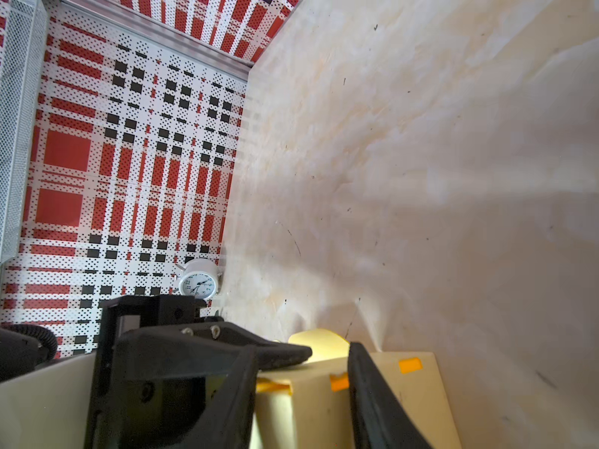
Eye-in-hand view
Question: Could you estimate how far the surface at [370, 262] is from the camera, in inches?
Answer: 7.5 in.

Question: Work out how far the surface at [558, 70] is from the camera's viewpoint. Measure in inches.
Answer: 4.3 in.

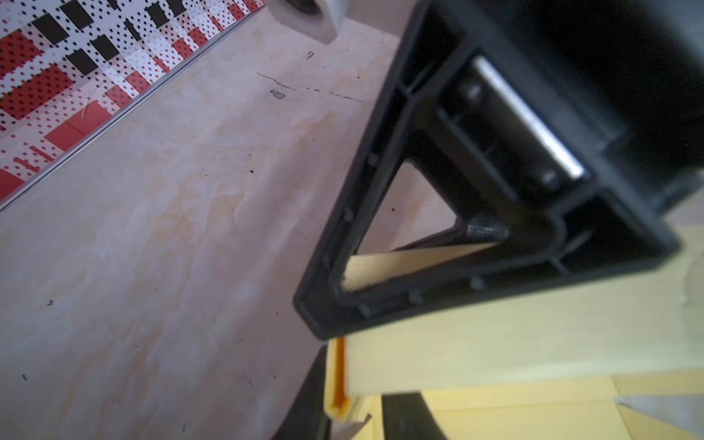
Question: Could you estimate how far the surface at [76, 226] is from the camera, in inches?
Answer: 8.9 in.

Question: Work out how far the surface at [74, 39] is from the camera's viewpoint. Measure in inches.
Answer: 11.2 in.

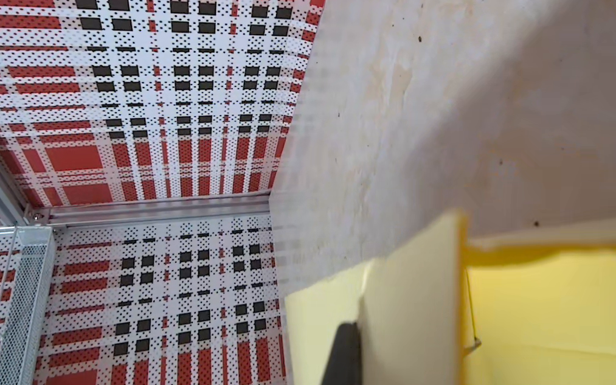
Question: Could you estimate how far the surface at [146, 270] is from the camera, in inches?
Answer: 34.0 in.

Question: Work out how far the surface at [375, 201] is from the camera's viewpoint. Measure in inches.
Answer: 13.9 in.

